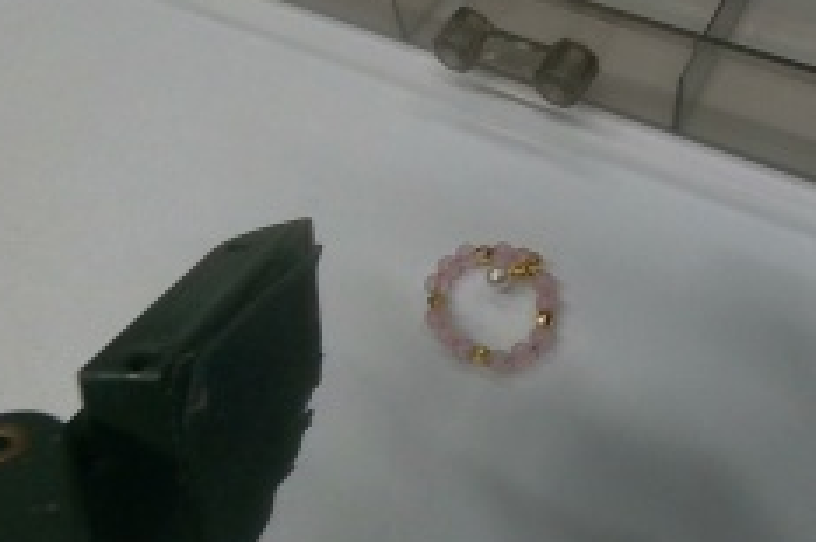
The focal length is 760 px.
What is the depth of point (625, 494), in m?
0.127
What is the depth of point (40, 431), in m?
0.062
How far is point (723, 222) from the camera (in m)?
0.154
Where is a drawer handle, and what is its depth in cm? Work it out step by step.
Position in the image: (555, 68)
Edge pixels: (442, 31), (591, 82)
Span in pixels = √((591 − 442)² + (82 − 31)²) = 157 px
Actual span ≈ 3.5 cm
Distance from the camera = focal length × actual span / span in pixels = 760 × 3.5 / 157 = 16.9 cm
